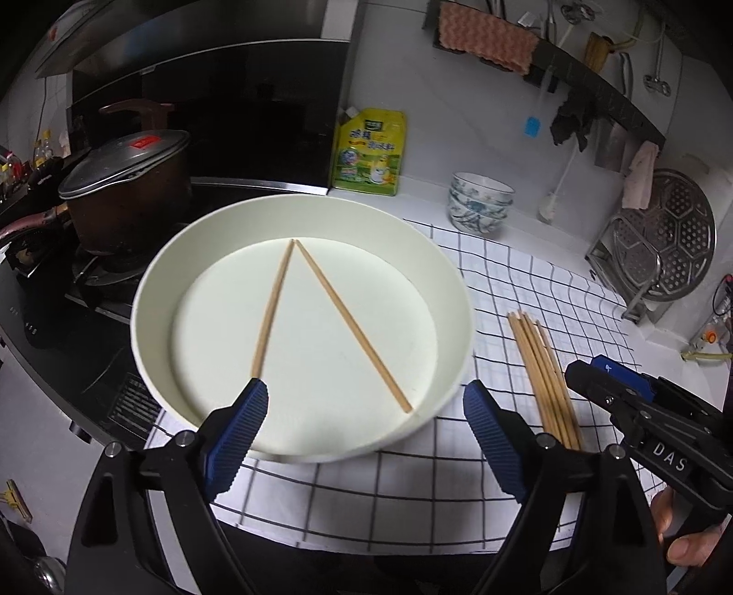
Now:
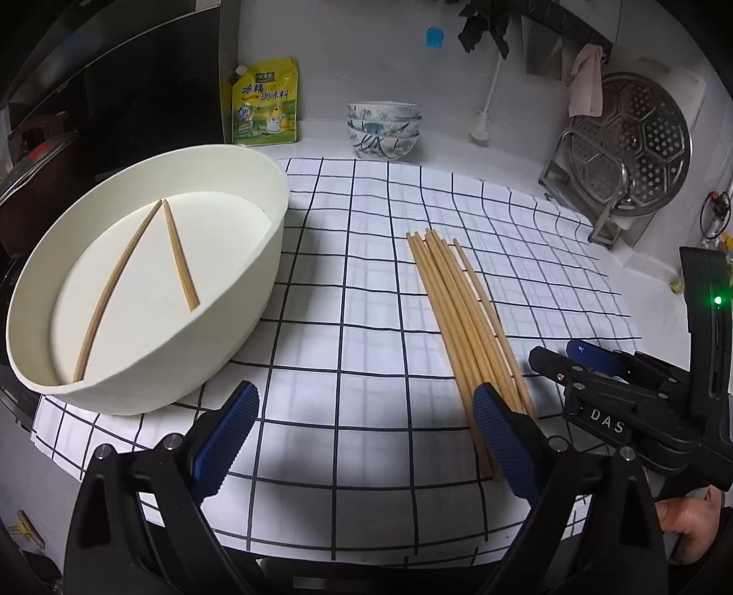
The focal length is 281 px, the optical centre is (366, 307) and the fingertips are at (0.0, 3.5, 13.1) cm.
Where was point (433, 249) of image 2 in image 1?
[526, 328]
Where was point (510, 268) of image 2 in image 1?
[570, 345]
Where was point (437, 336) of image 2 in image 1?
[532, 397]
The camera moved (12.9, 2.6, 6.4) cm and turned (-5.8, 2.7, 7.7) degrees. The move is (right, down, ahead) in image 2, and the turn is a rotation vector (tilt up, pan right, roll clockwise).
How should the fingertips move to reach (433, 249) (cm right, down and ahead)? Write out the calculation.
Same point in image 1: (526, 328)
Lens distortion: too large to triangulate
Estimated depth: about 27.5 cm
Right of the camera: about 6.8 cm
Down from the camera: about -5.8 cm
From the fingertips = (right, down, depth) - fingertips = (6.8, -5.8, 27.5) - (0.0, 3.5, 13.1) = (6.8, -9.3, 14.4) cm
Would closing now pinch that exact spot? no
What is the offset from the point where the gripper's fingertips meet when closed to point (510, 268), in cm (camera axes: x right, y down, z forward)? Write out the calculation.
Same point in image 1: (570, 345)
Lens distortion: too large to triangulate
Estimated depth: about 29.0 cm
Right of the camera: about 16.5 cm
Down from the camera: about -4.4 cm
From the fingertips = (right, down, depth) - fingertips = (16.5, -4.4, 29.0) - (0.0, 3.5, 13.1) = (16.5, -7.9, 15.9) cm
Would closing now pinch that exact spot? no
